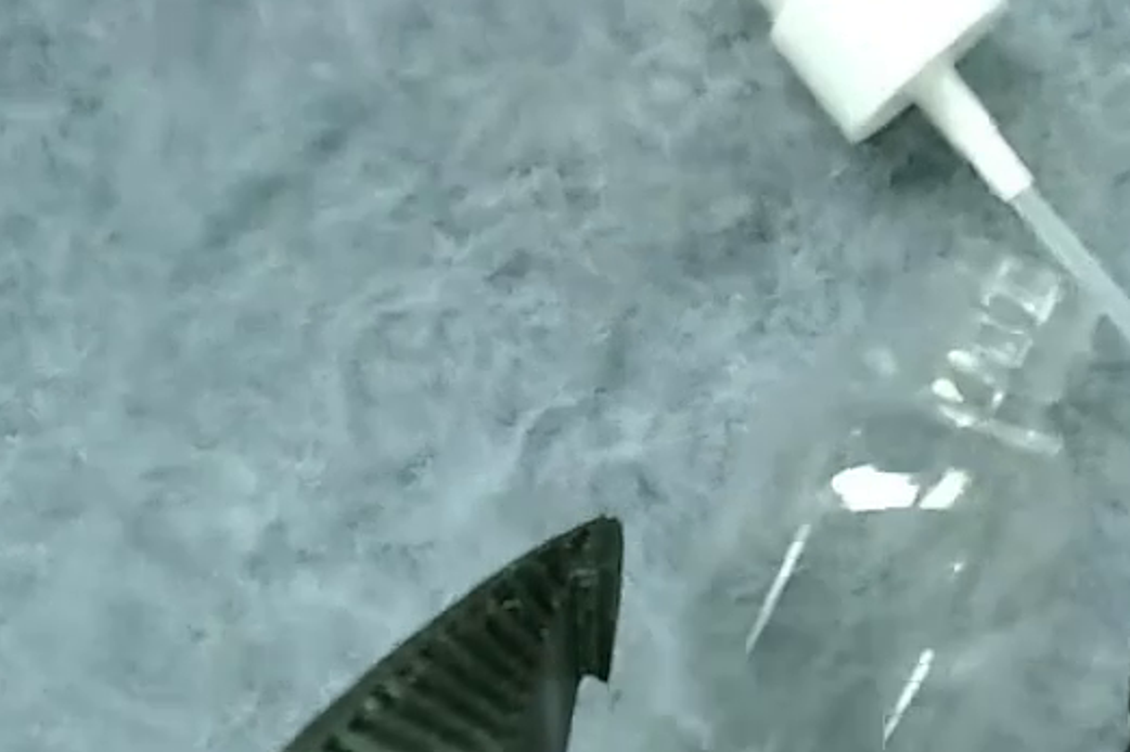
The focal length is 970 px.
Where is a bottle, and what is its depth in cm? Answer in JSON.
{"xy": [866, 605], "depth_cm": 14.3}
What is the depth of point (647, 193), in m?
0.137
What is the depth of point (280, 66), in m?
0.147
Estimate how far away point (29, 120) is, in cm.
16.0
